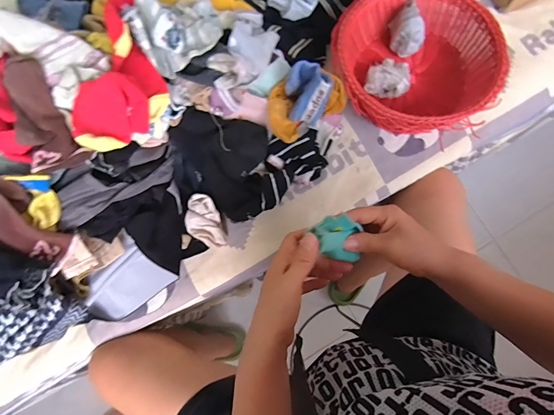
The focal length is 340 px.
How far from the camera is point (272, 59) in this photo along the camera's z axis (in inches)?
21.54

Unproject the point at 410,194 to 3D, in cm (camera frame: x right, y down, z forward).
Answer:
(25.3, -2.5, 63.1)

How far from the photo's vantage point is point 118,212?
19.83 inches

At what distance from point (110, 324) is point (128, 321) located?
26 millimetres

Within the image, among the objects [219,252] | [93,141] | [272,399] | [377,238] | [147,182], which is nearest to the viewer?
[272,399]

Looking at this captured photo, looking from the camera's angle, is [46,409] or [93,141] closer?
[93,141]

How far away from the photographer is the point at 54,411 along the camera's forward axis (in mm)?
1024

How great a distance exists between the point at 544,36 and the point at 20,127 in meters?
0.89

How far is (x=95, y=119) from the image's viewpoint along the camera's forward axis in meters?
0.45

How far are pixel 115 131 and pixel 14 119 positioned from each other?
0.402 ft

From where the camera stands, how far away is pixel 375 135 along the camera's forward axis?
62.0 centimetres

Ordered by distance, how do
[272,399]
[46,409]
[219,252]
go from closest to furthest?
[272,399] < [219,252] < [46,409]

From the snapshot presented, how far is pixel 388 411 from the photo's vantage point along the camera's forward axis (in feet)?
0.97

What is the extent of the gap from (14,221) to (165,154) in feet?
0.69

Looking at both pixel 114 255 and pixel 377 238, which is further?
pixel 114 255

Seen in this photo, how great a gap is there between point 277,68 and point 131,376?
1.755 ft

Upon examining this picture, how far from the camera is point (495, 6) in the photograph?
649 millimetres

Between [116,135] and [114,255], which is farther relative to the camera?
[114,255]

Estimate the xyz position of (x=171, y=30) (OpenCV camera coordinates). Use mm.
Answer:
(-145, -243, 468)

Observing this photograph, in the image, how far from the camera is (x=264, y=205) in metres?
0.56

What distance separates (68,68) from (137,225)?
227mm

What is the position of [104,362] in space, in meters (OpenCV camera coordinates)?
(-0.271, 0.243, 0.541)

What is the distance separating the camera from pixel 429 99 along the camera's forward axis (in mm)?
625
